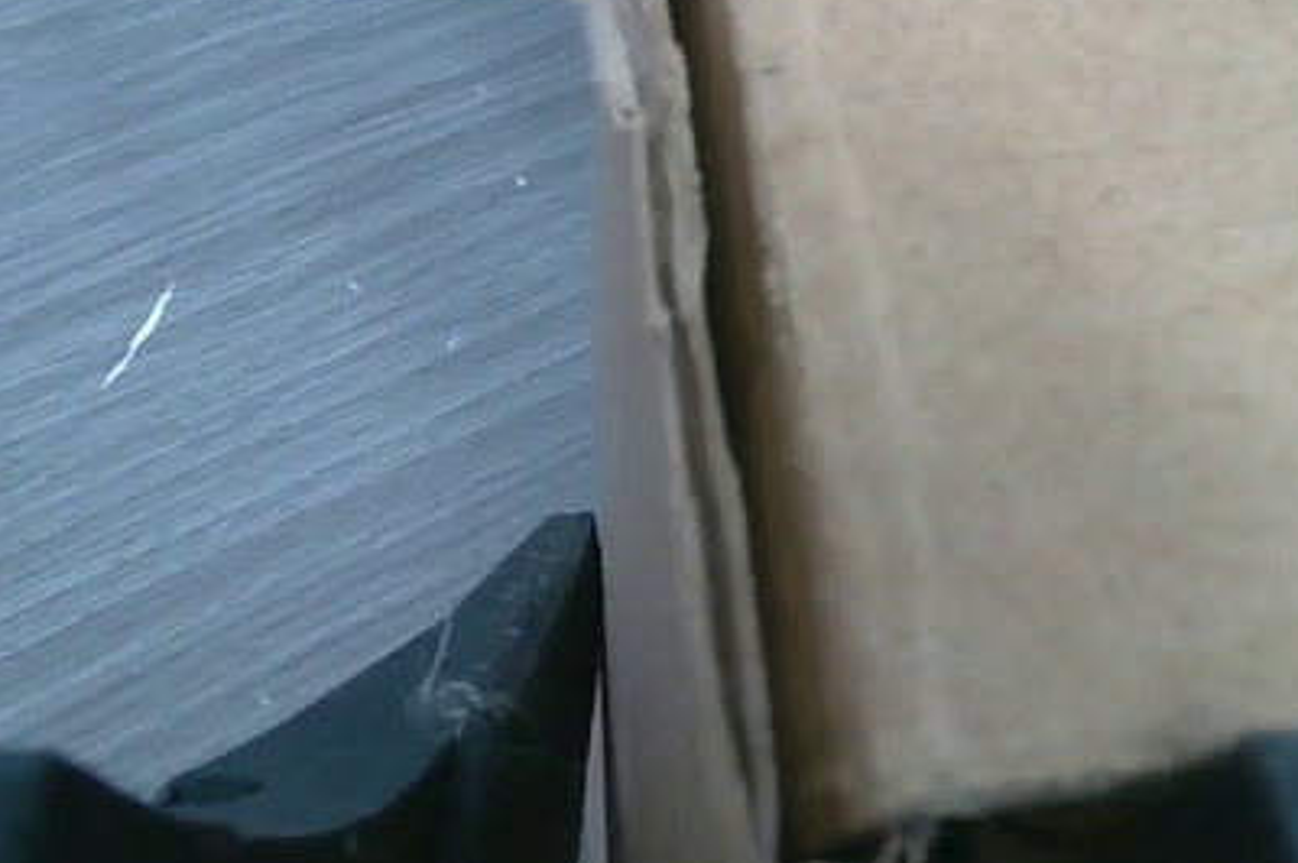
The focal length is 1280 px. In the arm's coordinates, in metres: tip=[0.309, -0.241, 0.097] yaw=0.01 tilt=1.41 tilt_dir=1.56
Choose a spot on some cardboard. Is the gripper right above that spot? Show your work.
Cardboard: pixel (1179, 157)
Spot straight below the gripper: (703, 543)
Offset right in the image ≈ 0.010 m
Offset up in the image ≈ -0.025 m (measured in the arm's xy plane; from this camera angle, the point appears above the landing spot)
Image right, in the arm's axes = (cos(yaw), sin(yaw)) = (cos(0.01), sin(0.01)) = (1.000, 0.010)
Image up, in the arm's axes = (-sin(yaw), cos(yaw)) = (-0.010, 1.000)
Move = offset right * image right + offset up * image up = 0.010 * (1.000, 0.010) + (-0.025) * (-0.010, 1.000) = (0.010, -0.025) m
Target = tip + move = (0.309, -0.241) + (0.010, -0.025) = (0.319, -0.266) m
Length of the move = sqrt(0.010^2 + (-0.025)^2) = 0.027 m
Lined up (within 0.02 m)? 0.027 >= 0.02, so no
